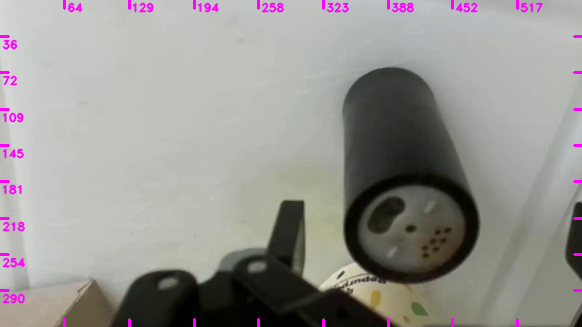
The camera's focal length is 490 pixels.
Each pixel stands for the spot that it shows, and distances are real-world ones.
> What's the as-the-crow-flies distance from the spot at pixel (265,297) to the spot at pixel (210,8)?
Roughly 13.7 centimeters.
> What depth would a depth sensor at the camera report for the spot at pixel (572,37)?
Roughly 19.3 centimeters.
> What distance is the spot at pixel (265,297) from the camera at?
Roughly 10.5 centimeters.
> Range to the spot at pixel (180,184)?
Roughly 24.3 centimeters.
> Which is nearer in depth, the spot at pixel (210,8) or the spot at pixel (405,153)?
The spot at pixel (405,153).
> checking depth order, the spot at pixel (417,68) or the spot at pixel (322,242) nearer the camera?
The spot at pixel (417,68).
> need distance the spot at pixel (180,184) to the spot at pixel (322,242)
Roughly 7.5 centimeters.
